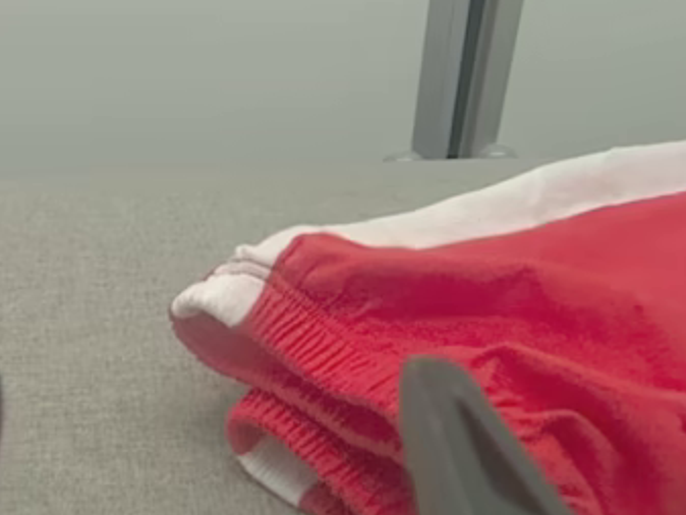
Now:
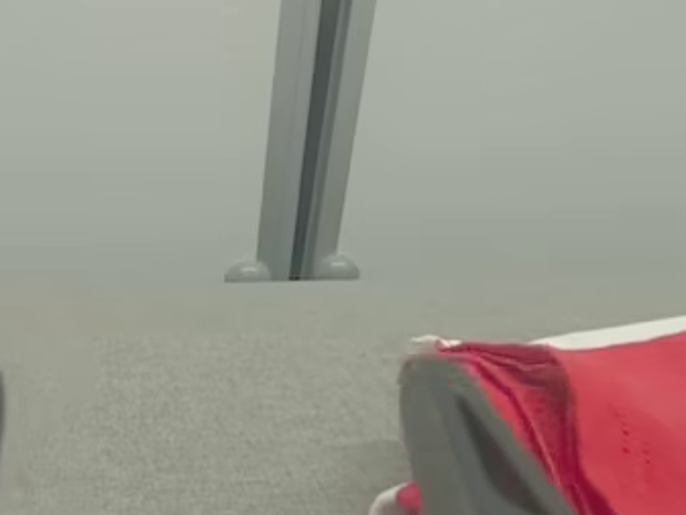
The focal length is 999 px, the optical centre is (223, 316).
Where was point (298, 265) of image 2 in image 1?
[453, 152]
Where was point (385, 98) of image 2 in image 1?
out of view
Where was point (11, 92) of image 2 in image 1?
out of view
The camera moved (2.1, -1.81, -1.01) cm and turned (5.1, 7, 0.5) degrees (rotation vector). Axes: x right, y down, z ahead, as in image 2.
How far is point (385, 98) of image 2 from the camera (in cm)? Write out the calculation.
Same point in image 1: out of view, so can't triangulate
Estimated depth ≈ 76.6 cm
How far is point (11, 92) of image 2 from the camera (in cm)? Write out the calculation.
Same point in image 1: out of view, so can't triangulate
Estimated depth ≈ 70.6 cm
